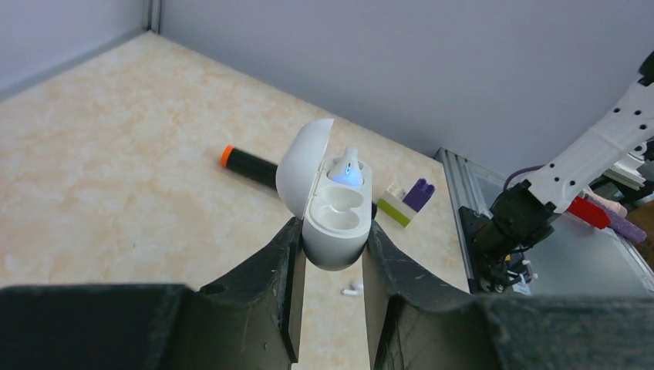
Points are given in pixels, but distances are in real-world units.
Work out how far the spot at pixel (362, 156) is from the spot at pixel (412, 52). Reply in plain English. Estimated: 25.1 centimeters.
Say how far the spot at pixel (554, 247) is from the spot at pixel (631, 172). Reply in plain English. Just about 80.8 centimeters.
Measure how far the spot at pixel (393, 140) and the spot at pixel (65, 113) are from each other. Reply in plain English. Around 65.5 centimeters, point to point.
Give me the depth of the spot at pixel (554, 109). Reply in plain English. Roughly 74.7 centimeters from the viewpoint.
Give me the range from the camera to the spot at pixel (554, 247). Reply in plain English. It's about 71.7 centimeters away.
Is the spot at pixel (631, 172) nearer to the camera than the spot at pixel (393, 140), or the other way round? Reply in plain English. The closer one is the spot at pixel (393, 140).
